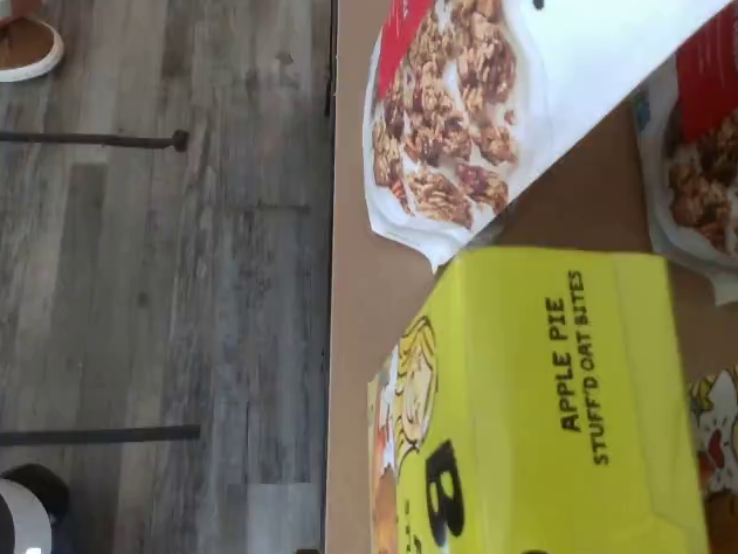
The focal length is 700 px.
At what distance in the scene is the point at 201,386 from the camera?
1.005 meters

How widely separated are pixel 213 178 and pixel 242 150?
0.222 feet

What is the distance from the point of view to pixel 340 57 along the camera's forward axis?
1.165 feet

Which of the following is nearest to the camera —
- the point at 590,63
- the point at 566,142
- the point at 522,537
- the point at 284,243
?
the point at 522,537

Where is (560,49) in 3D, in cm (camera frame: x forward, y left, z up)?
(18.2, -4.9, 5.8)

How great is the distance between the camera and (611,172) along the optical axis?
344 mm

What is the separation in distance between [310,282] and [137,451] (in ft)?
1.116

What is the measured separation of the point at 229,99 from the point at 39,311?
44.5 cm

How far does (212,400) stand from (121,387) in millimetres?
128

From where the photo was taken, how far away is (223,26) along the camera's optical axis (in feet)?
4.022

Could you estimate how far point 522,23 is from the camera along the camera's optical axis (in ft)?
0.628

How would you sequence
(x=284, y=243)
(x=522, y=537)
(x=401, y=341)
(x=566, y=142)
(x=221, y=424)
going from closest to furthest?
(x=522, y=537), (x=566, y=142), (x=401, y=341), (x=221, y=424), (x=284, y=243)

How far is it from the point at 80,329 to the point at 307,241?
1.153 ft

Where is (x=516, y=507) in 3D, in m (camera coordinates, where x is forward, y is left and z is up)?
(0.136, -0.029, -0.045)

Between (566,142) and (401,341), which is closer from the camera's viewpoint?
(566,142)

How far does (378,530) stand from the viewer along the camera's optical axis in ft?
0.781

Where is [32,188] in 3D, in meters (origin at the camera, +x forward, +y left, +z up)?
(1.096, 0.515, 0.135)

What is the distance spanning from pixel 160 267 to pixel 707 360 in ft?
2.900

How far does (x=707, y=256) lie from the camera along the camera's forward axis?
300 millimetres

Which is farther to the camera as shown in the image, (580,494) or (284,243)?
(284,243)

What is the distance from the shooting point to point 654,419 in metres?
0.145

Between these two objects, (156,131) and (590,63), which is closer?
(590,63)

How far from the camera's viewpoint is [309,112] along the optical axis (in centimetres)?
117.8
